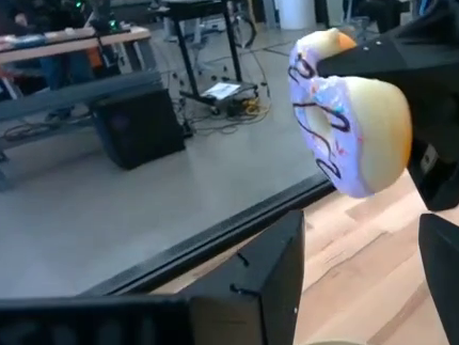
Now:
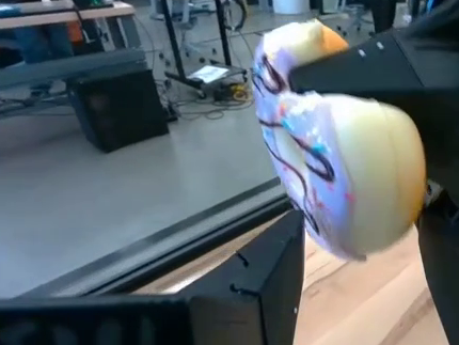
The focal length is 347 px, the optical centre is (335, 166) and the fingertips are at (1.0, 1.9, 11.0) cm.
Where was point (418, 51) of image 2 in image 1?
[405, 45]
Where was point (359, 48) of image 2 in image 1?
[364, 45]
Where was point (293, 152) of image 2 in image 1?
[319, 123]
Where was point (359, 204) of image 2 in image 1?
[367, 144]
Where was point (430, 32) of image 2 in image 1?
[414, 32]
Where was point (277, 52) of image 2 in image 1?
[307, 51]
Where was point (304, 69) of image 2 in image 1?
[327, 61]
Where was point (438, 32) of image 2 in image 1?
[419, 31]
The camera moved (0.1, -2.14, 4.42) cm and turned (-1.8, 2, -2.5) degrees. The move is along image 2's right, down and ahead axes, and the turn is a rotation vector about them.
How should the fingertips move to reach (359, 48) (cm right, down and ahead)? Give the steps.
In image 1: (364, 45)
Lens distortion: small, but there's too little parallax to triangulate reliably
Depth ~ 10.4 cm
Right of the camera = (x - centre x) * depth / focal length = (359 - 335) * 10.4 / 347 = 0.7 cm
Down from the camera = (y - centre y) * depth / focal length = (48 - 166) * 10.4 / 347 = -3.5 cm
From the fingertips = (right, down, depth) - fingertips = (0.7, -3.5, 10.4) - (1.0, 1.9, 11.0) = (-0.3, -5.4, -0.6) cm
Is that point where the fingertips would close? no
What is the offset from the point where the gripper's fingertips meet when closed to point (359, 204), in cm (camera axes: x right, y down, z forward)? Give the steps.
In image 1: (367, 144)
Lens distortion: small
With the camera's turn undone = (367, 144) rotated by (1.8, -2, 2.5) degrees = (356, 134)
Disparity in y = 134 - 204 = -70 px
Pixels from centre = 134 - 166 = -32 px
Depth = (focal length * move down - pixels from centre * move ahead) / disparity = (347 * (-2.14) - (-32) * 4.42) / (-70) = (-742.58 - (-141.44)) / (-70) = -601.14 / (-70) = 8.6 cm
Right of the camera = (x - centre x) * depth / focal length = (359 - 335) * 8.6 / 347 = 0.6 cm
Down from the camera = (y - centre y) * depth / focal length = (204 - 166) * 8.6 / 347 = 0.9 cm
From the fingertips = (right, down, depth) - fingertips = (0.6, 0.9, 8.6) - (1.0, 1.9, 11.0) = (-0.4, -1.0, -2.4) cm
Is that point where the fingertips would close? maybe
